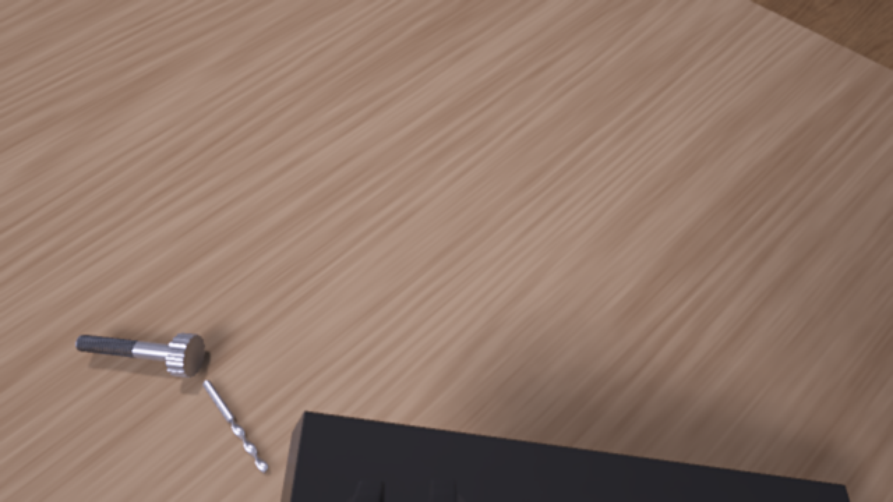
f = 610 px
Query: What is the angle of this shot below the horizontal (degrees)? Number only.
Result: 58
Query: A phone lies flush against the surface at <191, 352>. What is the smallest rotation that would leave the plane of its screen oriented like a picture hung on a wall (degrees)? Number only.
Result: 1
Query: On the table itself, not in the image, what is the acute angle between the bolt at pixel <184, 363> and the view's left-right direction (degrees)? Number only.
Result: 8
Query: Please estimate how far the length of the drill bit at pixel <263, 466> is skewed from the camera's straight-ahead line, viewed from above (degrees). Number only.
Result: 36
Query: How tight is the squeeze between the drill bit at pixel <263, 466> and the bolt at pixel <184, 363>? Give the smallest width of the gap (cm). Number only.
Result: 0.7
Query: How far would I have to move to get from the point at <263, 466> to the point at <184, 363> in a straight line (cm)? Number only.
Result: 7.0
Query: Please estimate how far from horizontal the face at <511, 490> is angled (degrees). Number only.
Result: 23
